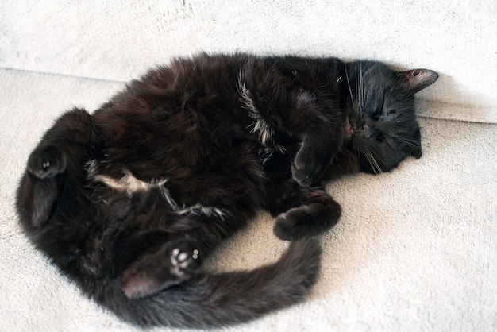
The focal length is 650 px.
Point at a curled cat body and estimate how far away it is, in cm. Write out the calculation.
Pixel: (210, 178)
Edges: (39, 248), (436, 76)
Apparent size = sqrt((436 - 39)^2 + (248 - 76)^2) = 433 px
True size ≈ 39.0 cm
Depth = focal length * true size / apparent size = 650 * 39.0 / 433 = 58.5 cm
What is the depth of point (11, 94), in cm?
75.5
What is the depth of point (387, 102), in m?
0.646
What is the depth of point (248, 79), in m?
0.620
